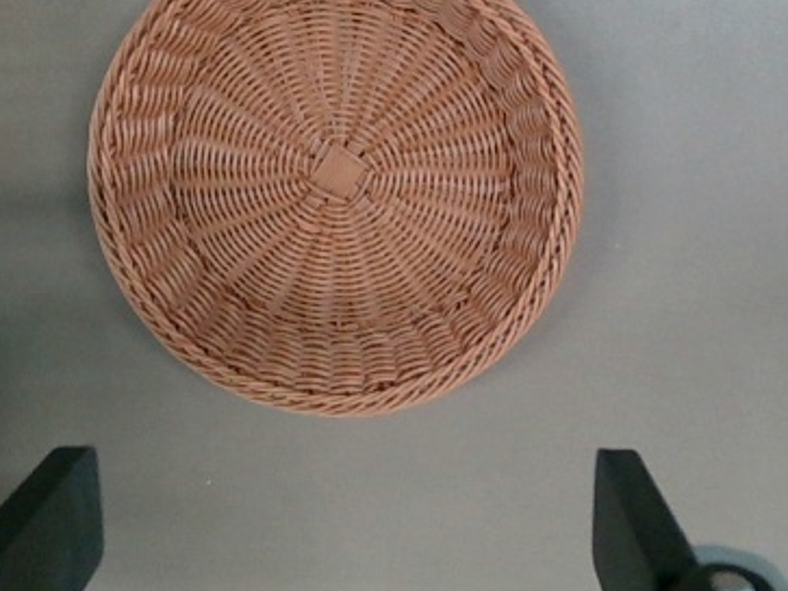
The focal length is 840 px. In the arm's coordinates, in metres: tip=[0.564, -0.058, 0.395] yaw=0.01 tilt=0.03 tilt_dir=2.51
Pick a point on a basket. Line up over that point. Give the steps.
Basket: at (335, 170)
Where the gripper would land: (409, 188)
Error right in the picture ≈ -0.047 m
Error up in the picture ≈ 0.011 m
Picture right, in the arm's axes = (cos(yaw), sin(yaw)) = (cos(0.01), sin(0.01)) = (1.000, 0.010)
Picture up, in the arm's axes = (-sin(yaw), cos(yaw)) = (-0.010, 1.000)
Move = error right * picture right + error up * picture up = -0.047 * (1.000, 0.010) + 0.011 * (-0.010, 1.000) = (-0.047, 0.011) m
New position = tip + move = (0.564, -0.058) + (-0.047, 0.011) = (0.517, -0.047) m
Distance to move = sqrt((-0.047)^2 + 0.011^2) = 0.048 m
Already lined up (within 0.02 m)? 0.048 >= 0.02, so no
